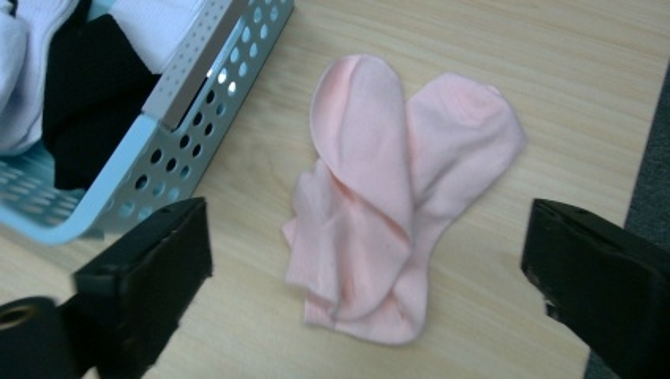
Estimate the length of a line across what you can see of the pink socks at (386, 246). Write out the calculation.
Physical span ≈ 16.4 cm
Opposite edges: (364, 339), (427, 85)
Apparent span = sqrt((427 - 364)^2 + (339 - 85)^2) = 262 px
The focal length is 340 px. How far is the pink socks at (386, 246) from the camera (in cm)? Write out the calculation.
Distance = focal length * physical span / apparent span = 340 * 16.4 / 262 = 21.3 cm
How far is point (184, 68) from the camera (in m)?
0.152
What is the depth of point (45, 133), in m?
0.209
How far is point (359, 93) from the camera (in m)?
0.231
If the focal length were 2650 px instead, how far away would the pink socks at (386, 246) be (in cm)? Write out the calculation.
Distance = focal length * physical span / apparent span = 2650 * 16.4 / 262 = 165.9 cm
